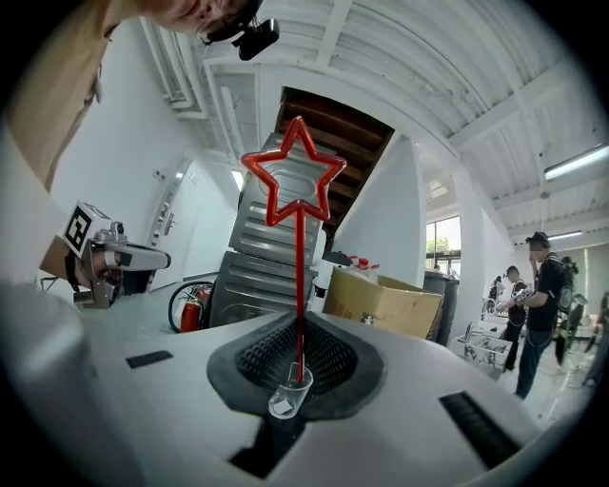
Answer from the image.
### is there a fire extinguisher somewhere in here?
yes, a red one on the floor

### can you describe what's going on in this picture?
it's a fisheye view of a bright white indoor space with exposed ceiling beams and a staircase at the back. a red star on a stick stands up in the middle, with grey stacked panels and a cardboard box behind it. a few people in dark clothes are standing off to the right, and someone is leaning in at the top left.

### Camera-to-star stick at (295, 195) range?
0.83 meters.

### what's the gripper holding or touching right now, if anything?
looks like a small clear cup-like piece with a red star stick in it

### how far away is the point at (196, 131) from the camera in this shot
1.60 meters.

